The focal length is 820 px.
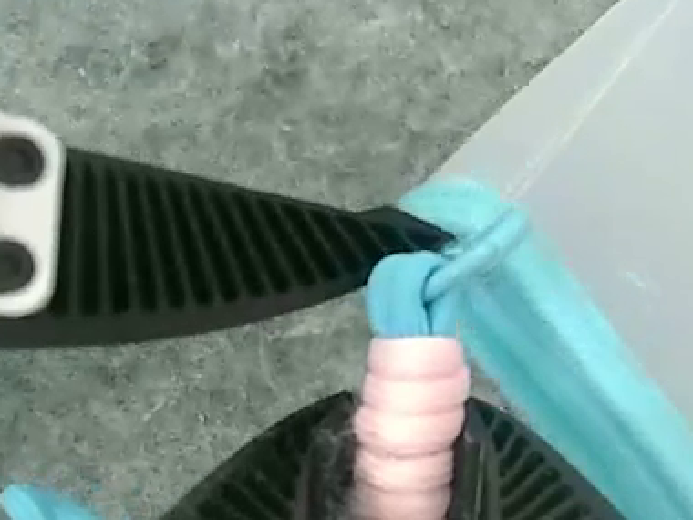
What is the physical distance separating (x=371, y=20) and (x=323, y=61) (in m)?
0.021

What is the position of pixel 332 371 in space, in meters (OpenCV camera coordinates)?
(-0.004, 0.035, 0.263)

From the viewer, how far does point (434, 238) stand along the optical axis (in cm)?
16.4

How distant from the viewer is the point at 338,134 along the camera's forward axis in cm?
27.2

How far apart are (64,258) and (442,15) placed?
20.0cm

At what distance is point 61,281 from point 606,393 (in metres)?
0.105

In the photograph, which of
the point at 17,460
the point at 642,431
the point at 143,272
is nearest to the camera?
the point at 143,272

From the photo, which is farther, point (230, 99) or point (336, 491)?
point (230, 99)

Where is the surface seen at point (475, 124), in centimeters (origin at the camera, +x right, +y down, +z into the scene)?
(4.3, -4.5, 27.5)

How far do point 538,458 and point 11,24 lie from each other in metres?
0.228

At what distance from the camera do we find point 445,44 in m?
0.277

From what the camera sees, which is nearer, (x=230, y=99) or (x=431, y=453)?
(x=431, y=453)

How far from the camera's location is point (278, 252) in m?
0.132

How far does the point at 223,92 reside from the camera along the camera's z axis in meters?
0.273

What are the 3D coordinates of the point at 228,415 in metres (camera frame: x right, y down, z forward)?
(-0.036, 0.048, 0.261)

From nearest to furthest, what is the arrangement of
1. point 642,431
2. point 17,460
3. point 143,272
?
point 143,272
point 642,431
point 17,460

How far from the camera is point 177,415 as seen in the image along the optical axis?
261 mm

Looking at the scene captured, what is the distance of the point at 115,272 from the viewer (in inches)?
4.51

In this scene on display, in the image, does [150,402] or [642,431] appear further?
[150,402]

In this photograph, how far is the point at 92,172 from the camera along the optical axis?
0.113 meters

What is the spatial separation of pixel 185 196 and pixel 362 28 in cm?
17.0

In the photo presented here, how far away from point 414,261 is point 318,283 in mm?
17

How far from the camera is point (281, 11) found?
0.907 feet
